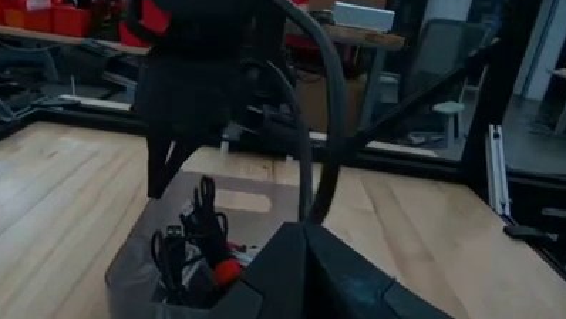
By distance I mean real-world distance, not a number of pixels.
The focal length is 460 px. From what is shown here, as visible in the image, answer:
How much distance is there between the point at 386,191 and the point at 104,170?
0.415 metres

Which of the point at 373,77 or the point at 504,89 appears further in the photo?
the point at 373,77

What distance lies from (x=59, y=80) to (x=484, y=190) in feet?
12.539

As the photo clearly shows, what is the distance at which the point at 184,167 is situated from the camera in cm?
66.8

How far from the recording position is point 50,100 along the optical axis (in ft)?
2.705

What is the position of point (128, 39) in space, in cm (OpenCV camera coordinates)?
(-78.0, -60.6, 230.4)

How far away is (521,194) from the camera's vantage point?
0.804 m

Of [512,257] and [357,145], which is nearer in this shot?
[512,257]

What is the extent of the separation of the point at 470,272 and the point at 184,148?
35.9cm

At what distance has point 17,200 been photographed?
499mm

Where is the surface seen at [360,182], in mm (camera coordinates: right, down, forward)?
(121, 37, 732)

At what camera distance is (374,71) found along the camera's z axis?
246.5 centimetres

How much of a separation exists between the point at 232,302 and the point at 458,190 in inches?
30.06

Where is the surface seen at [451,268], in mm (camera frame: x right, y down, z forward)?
(189, 123, 521)

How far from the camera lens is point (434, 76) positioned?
3.188 metres

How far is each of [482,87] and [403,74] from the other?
8.516ft

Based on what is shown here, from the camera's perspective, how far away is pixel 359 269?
80 millimetres

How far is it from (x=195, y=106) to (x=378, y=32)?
7.768 ft

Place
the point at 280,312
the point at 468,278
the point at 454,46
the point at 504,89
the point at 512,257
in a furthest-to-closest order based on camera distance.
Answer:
the point at 454,46 → the point at 504,89 → the point at 512,257 → the point at 468,278 → the point at 280,312

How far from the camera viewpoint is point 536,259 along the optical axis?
0.578 m

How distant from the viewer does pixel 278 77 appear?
1.080 ft

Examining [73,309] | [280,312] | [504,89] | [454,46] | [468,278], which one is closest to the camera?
[280,312]

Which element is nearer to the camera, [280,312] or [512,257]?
[280,312]
